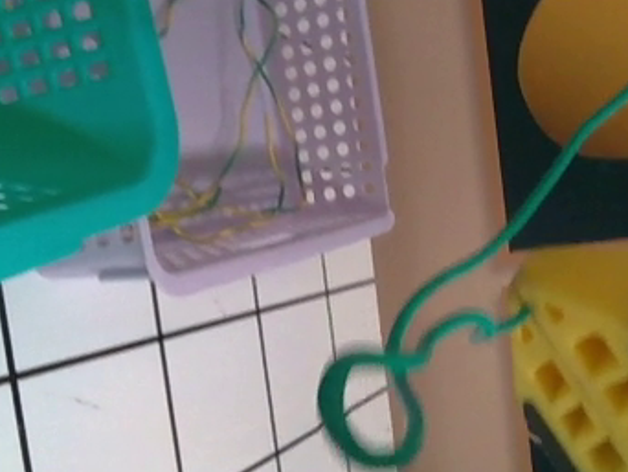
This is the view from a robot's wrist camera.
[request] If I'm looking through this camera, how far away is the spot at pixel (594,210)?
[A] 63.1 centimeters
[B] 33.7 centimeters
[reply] A
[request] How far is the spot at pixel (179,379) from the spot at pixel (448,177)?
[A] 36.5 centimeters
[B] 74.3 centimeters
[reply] A
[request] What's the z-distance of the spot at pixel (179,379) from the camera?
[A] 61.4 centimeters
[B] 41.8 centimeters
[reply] B
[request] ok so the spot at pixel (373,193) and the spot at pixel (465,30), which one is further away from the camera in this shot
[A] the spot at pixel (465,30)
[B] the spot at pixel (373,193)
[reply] A
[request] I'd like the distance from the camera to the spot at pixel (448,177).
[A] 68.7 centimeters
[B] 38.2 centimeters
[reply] A
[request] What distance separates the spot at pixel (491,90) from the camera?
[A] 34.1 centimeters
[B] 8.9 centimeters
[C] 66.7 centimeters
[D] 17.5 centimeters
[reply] C
